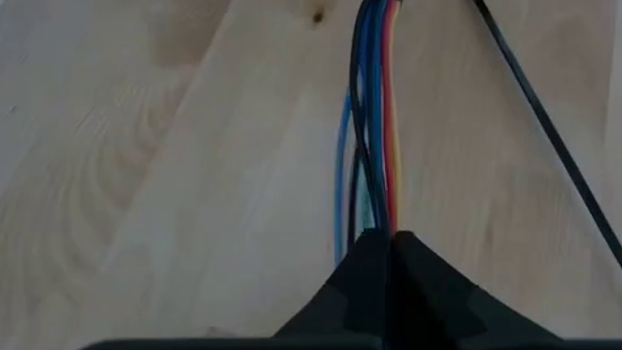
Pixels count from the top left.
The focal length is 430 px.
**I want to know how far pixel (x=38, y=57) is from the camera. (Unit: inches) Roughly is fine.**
~7 in.

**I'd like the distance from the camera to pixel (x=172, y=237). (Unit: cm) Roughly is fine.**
~15 cm.

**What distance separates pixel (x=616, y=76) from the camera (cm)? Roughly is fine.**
~18 cm.

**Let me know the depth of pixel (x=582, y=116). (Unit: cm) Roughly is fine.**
~17 cm.

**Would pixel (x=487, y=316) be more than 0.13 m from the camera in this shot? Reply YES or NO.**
NO.

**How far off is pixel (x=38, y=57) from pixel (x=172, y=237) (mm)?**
~94 mm.

